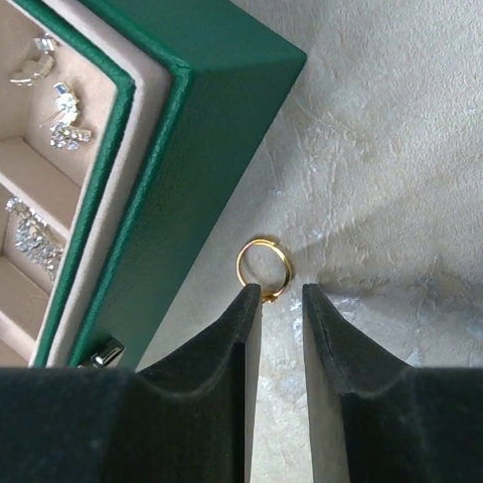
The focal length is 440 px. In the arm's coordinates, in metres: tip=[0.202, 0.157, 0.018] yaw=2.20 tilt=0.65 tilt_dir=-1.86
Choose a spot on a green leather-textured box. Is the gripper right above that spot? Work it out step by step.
Green leather-textured box: pixel (36, 284)
Spot straight below the gripper: (291, 282)
Gap right in the image ≈ -0.076 m
Gap up in the image ≈ 0.004 m
Image right, in the arm's axes = (cos(yaw), sin(yaw)) = (cos(2.20), sin(2.20)) = (-0.589, 0.808)
Image up, in the arm's axes = (-sin(yaw), cos(yaw)) = (-0.808, -0.589)
Move = gap right × image right + gap up × image up = -0.076 × (-0.589, 0.808) + 0.004 × (-0.808, -0.589) = (0.042, -0.064) m
Goal = tip + move = (0.202, 0.157) + (0.042, -0.064) = (0.244, 0.093) m
Length of the move = √(0.042² + (-0.064)²) = 0.077 m
Lined up (within 0.02 m)? 0.077 ≥ 0.02, so no
